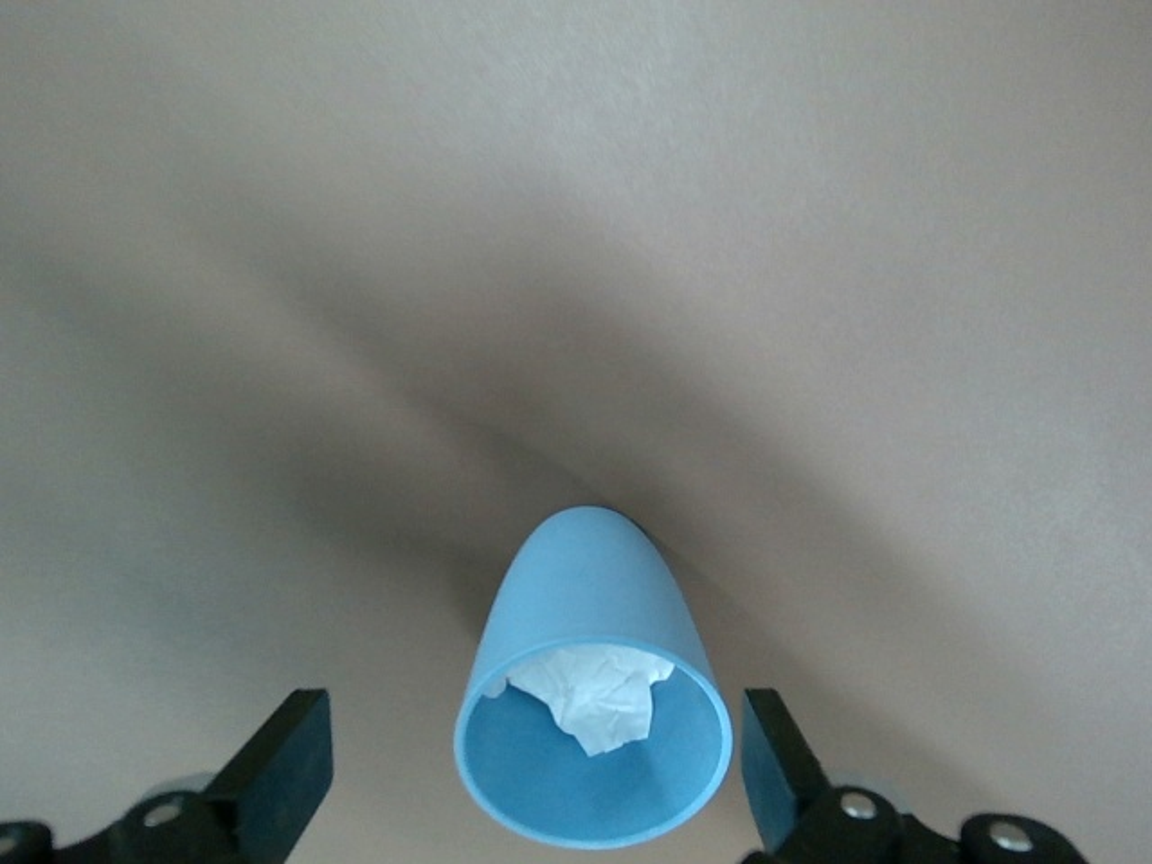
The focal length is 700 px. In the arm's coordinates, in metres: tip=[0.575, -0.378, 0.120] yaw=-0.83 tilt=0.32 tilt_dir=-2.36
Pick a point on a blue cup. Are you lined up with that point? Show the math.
Blue cup: at (589, 580)
Spot straight below the gripper: (541, 637)
Error right in the picture ≈ 0.013 m
Error up in the picture ≈ -0.004 m
Picture right, in the arm's axes = (cos(yaw), sin(yaw)) = (cos(-0.83), sin(-0.83)) = (0.675, -0.738)
Picture up, in the arm's axes = (-sin(yaw), cos(yaw)) = (0.738, 0.675)
Move = error right × picture right + error up × picture up = 0.013 × (0.675, -0.738) + (-0.004) × (0.738, 0.675) = (0.006, -0.012) m
New position = tip + move = (0.575, -0.378) + (0.006, -0.012) = (0.581, -0.390) m
Length of the move = √(0.006² + (-0.012)²) = 0.013 m
Lined up (within 0.02 m)? 0.013 < 0.02, so yes
